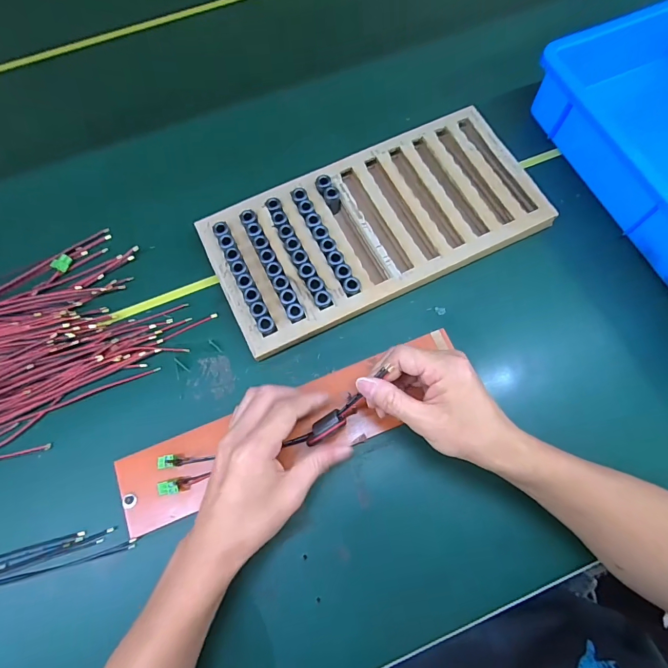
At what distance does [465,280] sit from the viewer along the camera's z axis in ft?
1.40

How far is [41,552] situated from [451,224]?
50.9 centimetres

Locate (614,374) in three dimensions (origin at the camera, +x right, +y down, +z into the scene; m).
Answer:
(0.291, 0.042, 0.413)

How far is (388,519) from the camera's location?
14.81 inches

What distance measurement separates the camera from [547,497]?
12.36 inches

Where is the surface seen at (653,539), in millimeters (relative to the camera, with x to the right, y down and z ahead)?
(238, 153, 297)

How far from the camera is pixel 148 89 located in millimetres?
638

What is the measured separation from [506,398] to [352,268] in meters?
0.20

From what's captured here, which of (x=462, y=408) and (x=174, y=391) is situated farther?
(x=174, y=391)

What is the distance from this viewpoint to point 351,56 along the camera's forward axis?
640mm

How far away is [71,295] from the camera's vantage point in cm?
43.4

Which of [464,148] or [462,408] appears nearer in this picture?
[462,408]

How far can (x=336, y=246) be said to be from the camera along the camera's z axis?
1.380 feet

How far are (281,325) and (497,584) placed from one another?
1.034 ft

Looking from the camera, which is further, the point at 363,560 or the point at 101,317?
the point at 101,317

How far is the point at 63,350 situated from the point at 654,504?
1.804 feet

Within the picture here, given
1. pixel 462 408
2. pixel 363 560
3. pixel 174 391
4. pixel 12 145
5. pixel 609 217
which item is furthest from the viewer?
pixel 12 145

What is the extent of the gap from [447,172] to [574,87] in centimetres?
14.8

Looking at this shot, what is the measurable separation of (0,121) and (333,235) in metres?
0.51

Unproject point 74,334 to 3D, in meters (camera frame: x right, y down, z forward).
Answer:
(-0.272, 0.000, 0.418)

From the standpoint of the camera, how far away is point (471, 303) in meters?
0.42

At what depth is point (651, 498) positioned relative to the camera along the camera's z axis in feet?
1.02

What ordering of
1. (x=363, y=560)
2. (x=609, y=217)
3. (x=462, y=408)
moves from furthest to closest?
(x=609, y=217) > (x=363, y=560) > (x=462, y=408)
